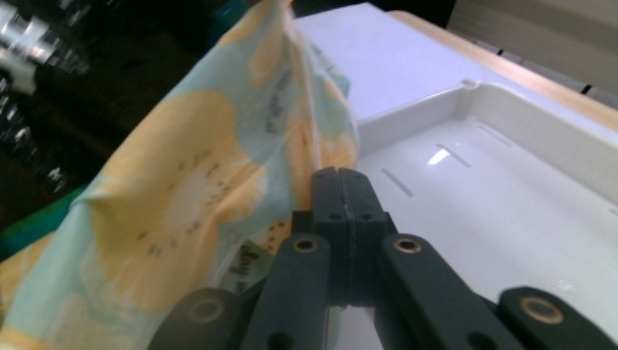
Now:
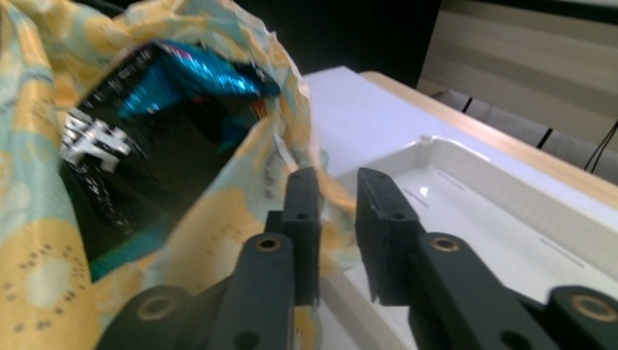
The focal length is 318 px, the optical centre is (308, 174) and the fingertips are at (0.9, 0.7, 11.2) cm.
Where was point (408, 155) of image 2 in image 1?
[445, 103]
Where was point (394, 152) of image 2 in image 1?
[428, 99]
